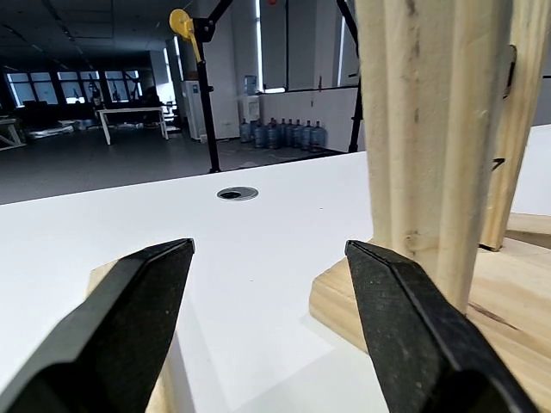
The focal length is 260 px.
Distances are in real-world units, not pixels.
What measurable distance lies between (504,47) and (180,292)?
0.13 metres

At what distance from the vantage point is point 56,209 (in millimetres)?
329

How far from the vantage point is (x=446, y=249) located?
10.7 cm

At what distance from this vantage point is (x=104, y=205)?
34.2 cm

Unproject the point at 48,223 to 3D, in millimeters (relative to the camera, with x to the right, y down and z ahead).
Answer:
(-257, -3, 296)

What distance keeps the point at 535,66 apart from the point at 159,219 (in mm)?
339

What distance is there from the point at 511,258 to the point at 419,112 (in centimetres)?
15.9

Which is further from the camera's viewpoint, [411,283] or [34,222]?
[34,222]

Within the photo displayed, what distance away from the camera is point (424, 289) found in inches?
2.42

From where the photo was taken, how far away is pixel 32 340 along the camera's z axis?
0.496 feet

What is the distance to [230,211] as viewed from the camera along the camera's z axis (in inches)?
12.46

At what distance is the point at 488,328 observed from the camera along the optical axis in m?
0.13

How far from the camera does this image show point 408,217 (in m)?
0.11

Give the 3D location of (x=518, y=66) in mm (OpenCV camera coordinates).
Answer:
(156, -102, 165)

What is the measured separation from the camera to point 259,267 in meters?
0.21

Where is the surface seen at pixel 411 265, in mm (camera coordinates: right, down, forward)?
(37, 11, 70)

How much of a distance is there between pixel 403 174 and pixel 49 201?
43.7 cm

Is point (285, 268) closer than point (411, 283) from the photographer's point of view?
No

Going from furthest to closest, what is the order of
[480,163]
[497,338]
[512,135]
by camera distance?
[512,135], [497,338], [480,163]

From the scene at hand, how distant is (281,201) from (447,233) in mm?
245

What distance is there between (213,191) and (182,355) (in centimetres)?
26.8

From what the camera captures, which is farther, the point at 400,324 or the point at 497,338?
the point at 497,338

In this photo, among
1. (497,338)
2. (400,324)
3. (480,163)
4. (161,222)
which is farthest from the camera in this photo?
(161,222)
